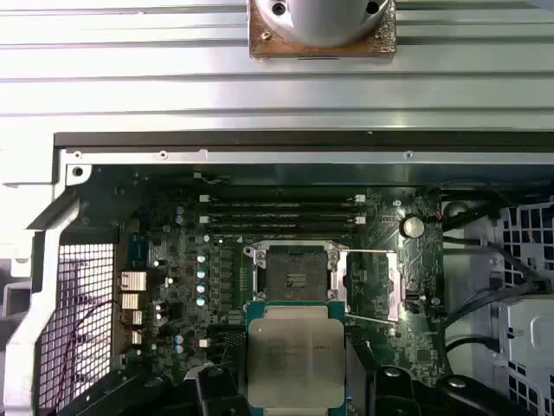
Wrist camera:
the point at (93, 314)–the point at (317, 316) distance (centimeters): 20.1
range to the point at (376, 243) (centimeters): 33.5
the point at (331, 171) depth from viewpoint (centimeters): 27.3
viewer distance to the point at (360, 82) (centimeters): 36.7
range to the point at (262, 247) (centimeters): 33.5
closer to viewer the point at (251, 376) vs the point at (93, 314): point at (251, 376)
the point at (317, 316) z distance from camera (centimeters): 15.6
